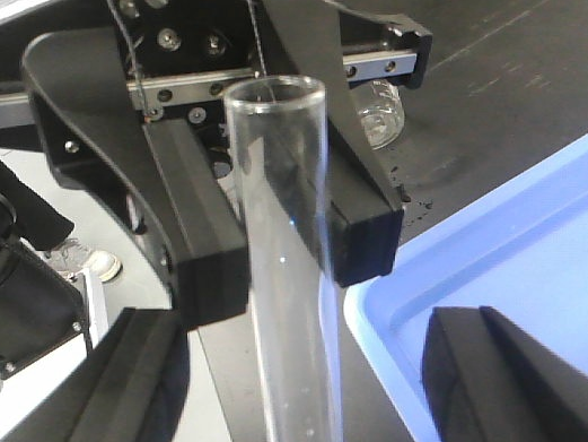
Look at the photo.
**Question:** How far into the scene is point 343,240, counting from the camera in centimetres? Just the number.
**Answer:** 12

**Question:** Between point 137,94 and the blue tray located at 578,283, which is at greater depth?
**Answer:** blue tray located at 578,283

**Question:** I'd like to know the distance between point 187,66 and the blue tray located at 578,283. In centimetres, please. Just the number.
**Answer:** 31

